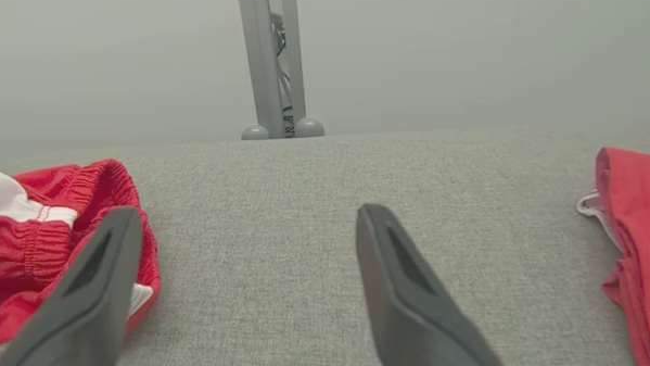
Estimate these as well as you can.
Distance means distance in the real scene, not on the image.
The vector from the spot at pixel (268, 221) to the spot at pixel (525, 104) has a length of 49 cm.
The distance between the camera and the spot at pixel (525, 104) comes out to 72 cm.
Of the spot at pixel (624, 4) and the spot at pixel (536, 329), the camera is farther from the spot at pixel (624, 4).
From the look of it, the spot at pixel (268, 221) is 33 cm from the camera.
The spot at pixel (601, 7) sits 66 cm from the camera.
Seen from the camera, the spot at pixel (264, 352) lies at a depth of 24 cm.
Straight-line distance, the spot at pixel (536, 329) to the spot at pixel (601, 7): 54 cm.
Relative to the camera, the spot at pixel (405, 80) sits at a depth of 71 cm.
